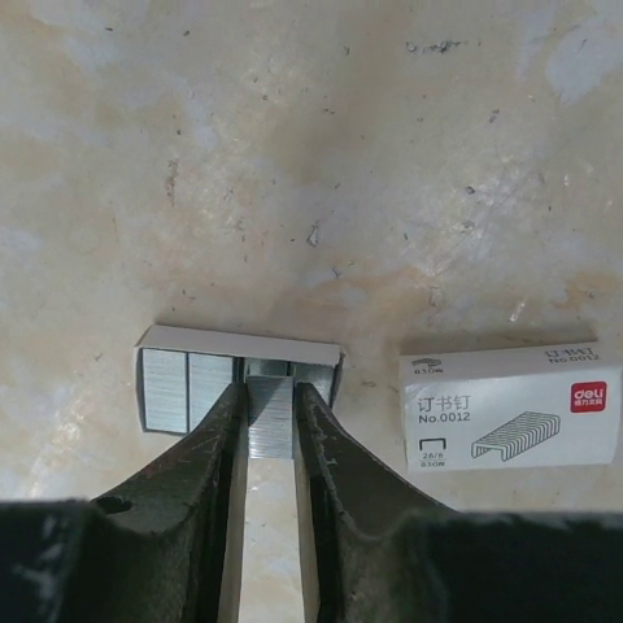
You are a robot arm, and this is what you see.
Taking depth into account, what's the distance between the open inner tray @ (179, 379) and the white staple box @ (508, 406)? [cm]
8.7
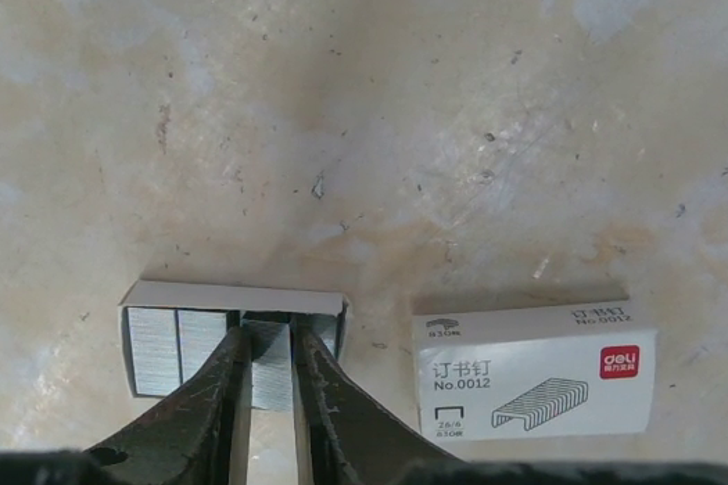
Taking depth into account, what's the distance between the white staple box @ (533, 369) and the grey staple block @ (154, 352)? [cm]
9.2
